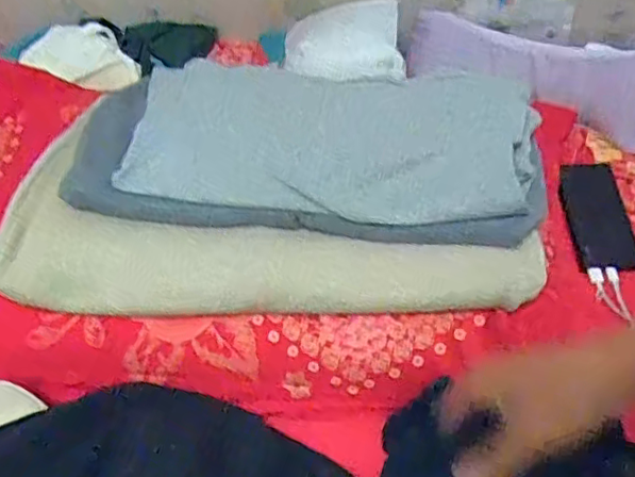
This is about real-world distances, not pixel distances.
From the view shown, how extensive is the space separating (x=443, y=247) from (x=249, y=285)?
17.5cm

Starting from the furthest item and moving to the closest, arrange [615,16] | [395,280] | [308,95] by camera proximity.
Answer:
[615,16] → [308,95] → [395,280]

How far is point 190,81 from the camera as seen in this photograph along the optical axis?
73.0 centimetres

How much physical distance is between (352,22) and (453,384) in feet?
1.527

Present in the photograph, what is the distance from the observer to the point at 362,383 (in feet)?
1.952

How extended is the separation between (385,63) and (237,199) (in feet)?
1.075

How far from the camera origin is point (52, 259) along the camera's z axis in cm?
59.3

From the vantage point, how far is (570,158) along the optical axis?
828 mm

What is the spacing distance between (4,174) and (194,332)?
300 mm

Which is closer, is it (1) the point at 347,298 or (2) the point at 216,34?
(1) the point at 347,298

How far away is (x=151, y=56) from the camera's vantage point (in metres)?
0.925

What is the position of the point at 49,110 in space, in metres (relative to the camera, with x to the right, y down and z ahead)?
(-0.330, -0.158, 0.812)

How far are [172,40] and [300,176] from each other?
0.451 meters

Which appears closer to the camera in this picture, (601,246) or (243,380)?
(243,380)

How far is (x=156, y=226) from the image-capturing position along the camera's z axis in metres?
0.619

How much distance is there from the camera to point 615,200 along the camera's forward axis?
78.7 centimetres

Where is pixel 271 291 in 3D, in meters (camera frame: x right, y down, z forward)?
(-0.041, 0.047, 0.589)

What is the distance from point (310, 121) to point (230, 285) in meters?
0.186

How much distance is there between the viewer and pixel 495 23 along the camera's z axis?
35.19 inches

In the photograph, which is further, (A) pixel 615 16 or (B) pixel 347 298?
(A) pixel 615 16

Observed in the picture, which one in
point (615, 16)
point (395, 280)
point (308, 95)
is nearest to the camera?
point (395, 280)

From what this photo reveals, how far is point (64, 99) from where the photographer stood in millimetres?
824

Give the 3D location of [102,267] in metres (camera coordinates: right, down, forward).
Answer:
(-0.195, 0.027, 0.597)
